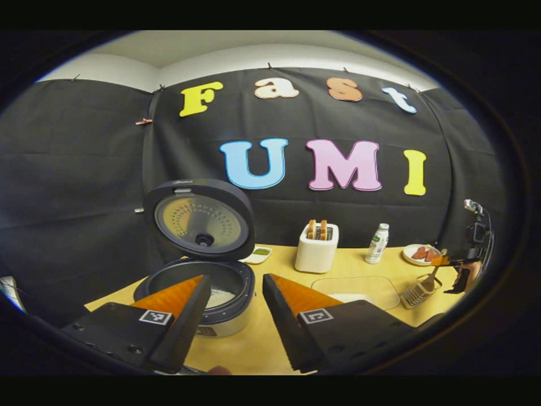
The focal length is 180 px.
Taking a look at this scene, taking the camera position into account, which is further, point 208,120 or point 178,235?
point 208,120

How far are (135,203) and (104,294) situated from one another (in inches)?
27.93

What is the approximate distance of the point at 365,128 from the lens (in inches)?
27.48

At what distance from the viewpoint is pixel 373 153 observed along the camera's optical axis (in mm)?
711

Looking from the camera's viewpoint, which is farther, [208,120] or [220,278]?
[208,120]

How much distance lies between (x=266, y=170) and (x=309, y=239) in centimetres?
42.5

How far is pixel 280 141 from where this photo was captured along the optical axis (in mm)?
798

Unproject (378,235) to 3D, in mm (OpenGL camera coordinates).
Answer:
(432, -140, -602)

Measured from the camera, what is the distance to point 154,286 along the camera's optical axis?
10.96 inches

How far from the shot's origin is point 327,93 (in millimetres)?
712

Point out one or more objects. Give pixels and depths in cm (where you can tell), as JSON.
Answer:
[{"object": "dark rice cooker", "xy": [217, 307]}, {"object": "wire chopstick holder", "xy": [414, 292]}, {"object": "small dish", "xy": [259, 253], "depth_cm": 75.5}]

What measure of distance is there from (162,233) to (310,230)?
1.512ft

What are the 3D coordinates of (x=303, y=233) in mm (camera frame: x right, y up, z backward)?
(121, -122, -634)

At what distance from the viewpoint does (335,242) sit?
1.788ft

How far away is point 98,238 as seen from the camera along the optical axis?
2.021 ft

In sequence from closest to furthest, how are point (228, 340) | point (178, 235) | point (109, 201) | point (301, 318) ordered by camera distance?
point (301, 318) → point (228, 340) → point (178, 235) → point (109, 201)

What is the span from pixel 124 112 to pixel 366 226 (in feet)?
4.97

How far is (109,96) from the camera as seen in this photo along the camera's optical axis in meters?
0.54
